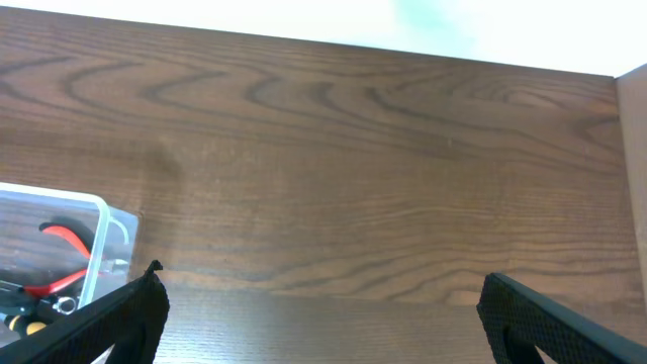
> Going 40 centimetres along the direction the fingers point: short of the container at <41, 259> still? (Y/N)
N
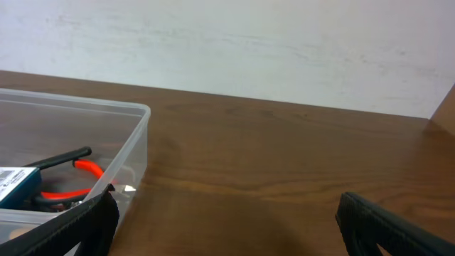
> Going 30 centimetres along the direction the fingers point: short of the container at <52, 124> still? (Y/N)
N
